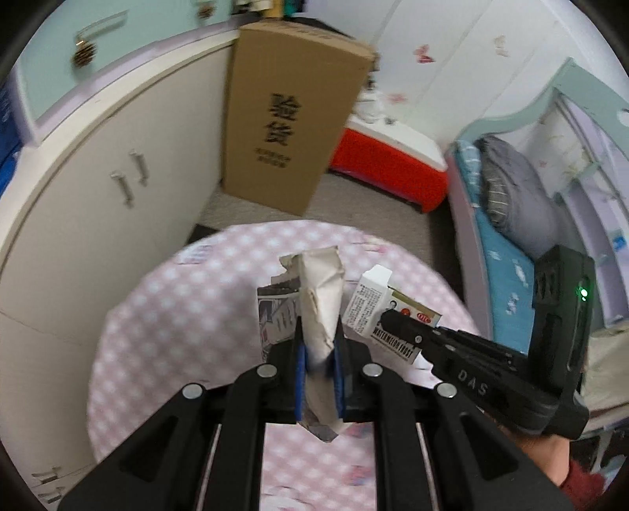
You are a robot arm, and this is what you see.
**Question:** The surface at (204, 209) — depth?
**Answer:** About 41.0 inches.

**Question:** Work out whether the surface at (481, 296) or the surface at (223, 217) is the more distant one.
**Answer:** That's the surface at (223, 217).

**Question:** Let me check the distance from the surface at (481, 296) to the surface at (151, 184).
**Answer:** Looks like 49.7 inches.

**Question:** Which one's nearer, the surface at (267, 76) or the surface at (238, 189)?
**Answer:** The closer one is the surface at (267, 76).

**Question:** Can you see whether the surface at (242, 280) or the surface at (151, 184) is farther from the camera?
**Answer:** The surface at (151, 184) is further away.

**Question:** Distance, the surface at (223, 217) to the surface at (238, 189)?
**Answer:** approx 6.2 inches

